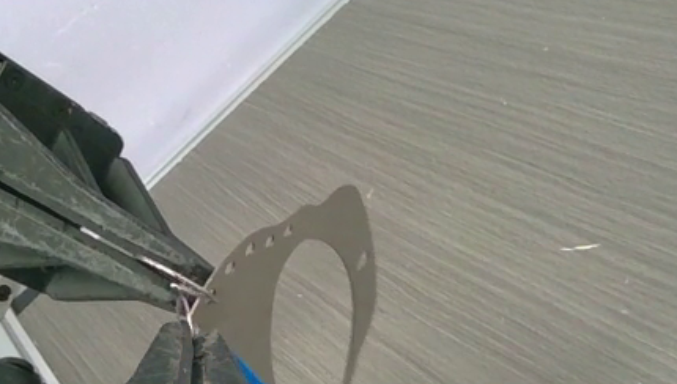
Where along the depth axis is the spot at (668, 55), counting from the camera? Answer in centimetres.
It's 64.1 cm away.
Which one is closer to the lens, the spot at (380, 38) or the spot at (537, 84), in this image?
The spot at (537, 84), it seems.
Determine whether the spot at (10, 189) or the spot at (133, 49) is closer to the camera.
The closer one is the spot at (10, 189).
